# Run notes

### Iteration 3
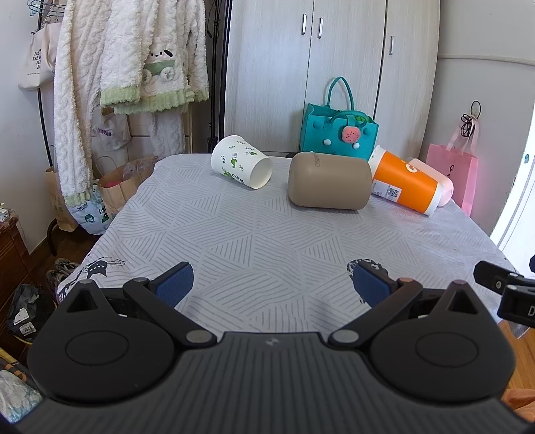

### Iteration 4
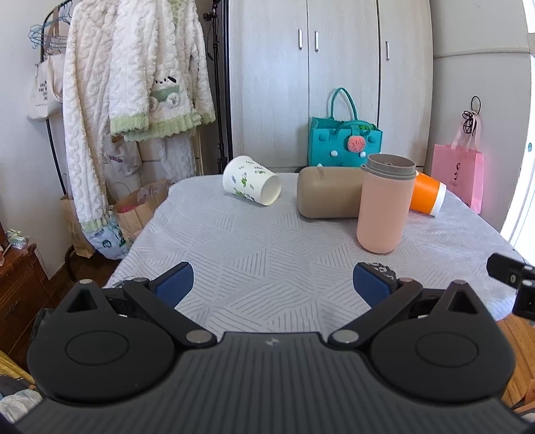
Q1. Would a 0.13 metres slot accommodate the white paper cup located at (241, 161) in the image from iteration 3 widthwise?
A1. yes

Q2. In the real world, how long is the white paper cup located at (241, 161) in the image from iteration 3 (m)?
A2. Tip to tip, the white paper cup located at (241, 161) in the image from iteration 3 measures about 0.099 metres.

